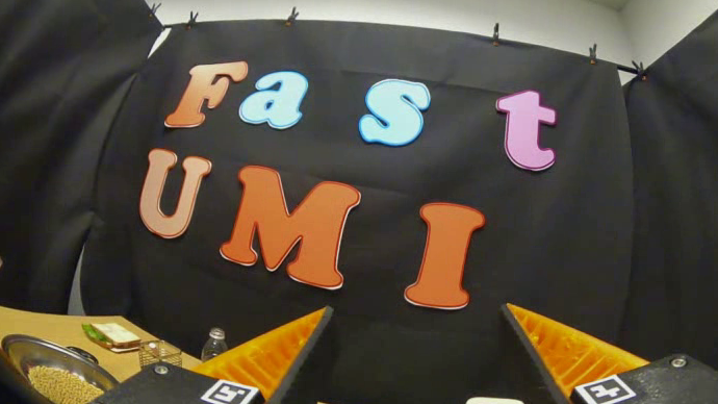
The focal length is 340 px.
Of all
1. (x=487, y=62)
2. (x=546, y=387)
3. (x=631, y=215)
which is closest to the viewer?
(x=546, y=387)

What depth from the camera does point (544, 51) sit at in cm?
93.2

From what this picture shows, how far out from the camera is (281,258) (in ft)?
2.94

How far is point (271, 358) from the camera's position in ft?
0.37

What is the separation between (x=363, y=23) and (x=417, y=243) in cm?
89.8

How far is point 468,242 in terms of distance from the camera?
2.761 ft

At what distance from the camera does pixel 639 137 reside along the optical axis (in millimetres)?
779

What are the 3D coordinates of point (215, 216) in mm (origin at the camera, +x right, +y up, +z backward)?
(-436, -58, -961)

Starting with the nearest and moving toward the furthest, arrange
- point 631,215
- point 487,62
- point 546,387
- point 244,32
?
1. point 546,387
2. point 631,215
3. point 487,62
4. point 244,32

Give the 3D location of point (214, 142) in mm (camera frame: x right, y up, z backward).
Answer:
(-479, 205, -1023)

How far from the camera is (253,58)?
3.645 feet

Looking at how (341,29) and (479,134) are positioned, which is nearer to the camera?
(479,134)

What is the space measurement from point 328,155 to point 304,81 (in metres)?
0.32

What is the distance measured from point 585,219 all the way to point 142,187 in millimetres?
1448

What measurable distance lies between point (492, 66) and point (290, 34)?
759mm

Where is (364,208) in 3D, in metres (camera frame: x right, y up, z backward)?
(0.014, -0.021, -0.889)

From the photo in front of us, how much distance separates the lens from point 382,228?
2.879 ft

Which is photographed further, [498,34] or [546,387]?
[498,34]

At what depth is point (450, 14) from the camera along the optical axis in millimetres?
1823

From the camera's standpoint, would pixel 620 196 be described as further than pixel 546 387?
Yes

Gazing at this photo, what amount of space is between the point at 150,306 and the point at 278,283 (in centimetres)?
53.3

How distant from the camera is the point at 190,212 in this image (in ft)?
3.20

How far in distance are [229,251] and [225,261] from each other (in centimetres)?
4.2
